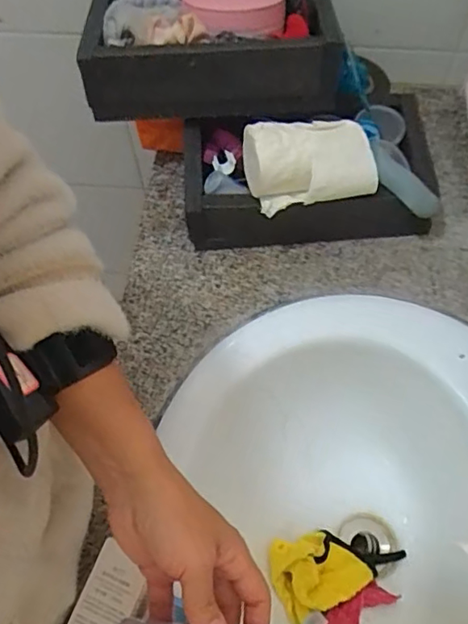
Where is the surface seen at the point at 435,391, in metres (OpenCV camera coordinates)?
(0.217, 0.086, 0.597)

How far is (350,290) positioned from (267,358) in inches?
5.11

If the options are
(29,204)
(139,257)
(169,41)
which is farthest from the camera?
(139,257)

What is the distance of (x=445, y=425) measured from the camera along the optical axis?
1.965 feet

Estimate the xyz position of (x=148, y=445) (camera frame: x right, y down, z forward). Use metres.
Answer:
(-0.055, 0.085, 0.351)

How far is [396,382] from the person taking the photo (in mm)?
613

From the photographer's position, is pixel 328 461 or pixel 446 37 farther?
pixel 446 37

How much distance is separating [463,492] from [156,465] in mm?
405

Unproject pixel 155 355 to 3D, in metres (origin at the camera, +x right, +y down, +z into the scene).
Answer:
(-0.089, 0.049, 0.624)

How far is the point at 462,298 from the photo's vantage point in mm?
648

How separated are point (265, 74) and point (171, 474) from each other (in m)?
0.456

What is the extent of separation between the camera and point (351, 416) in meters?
0.637

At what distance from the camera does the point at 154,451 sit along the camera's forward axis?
0.354m

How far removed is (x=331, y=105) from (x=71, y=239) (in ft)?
1.349

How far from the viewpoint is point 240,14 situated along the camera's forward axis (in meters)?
0.638

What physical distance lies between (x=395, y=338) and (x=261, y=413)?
0.175m

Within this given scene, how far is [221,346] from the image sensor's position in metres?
0.625

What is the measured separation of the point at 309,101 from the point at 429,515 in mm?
488

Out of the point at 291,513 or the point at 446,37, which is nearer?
the point at 291,513

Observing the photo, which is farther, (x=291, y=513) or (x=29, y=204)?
(x=291, y=513)

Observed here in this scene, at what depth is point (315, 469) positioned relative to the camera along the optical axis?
0.658 meters

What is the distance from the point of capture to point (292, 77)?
61.1 centimetres

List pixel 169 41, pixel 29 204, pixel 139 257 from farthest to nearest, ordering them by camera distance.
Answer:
pixel 139 257, pixel 169 41, pixel 29 204
